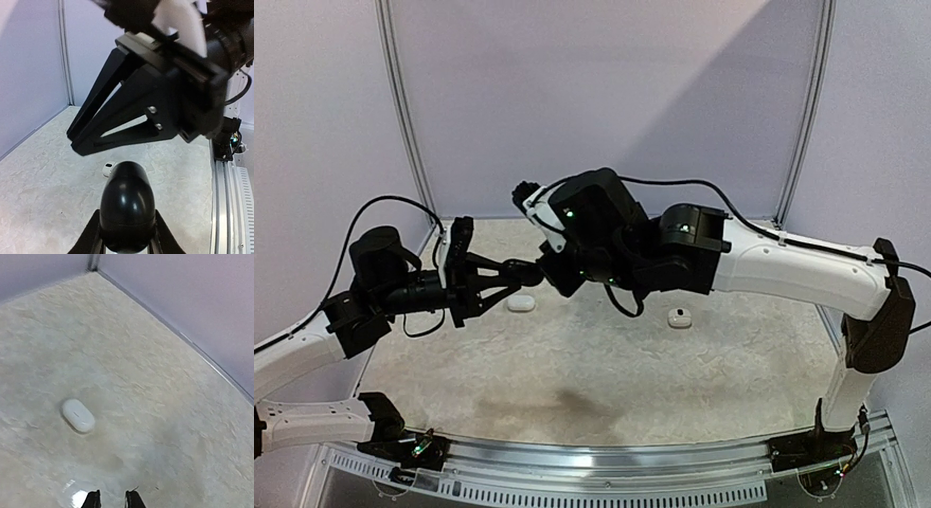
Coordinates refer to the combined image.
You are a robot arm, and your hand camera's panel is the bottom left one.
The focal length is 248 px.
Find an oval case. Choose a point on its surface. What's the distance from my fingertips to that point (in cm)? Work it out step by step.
Where the fingertips would meet: pixel (112, 501), depth ~ 9.3 cm
Oval case: pixel (77, 416), depth ~ 41.8 cm
Ahead = object depth - fingertip depth = 41.8 - 9.3 = 32.5 cm
Right of the fingertips ~ -5.4 cm
Down from the fingertips ~ 1.9 cm
Distance = sqrt(ahead**2 + right**2 + down**2) = sqrt(32.5**2 + (-5.4)**2 + 1.9**2) = 33.0 cm
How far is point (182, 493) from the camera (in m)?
0.393
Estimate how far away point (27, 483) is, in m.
0.348
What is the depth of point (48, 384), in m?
0.463
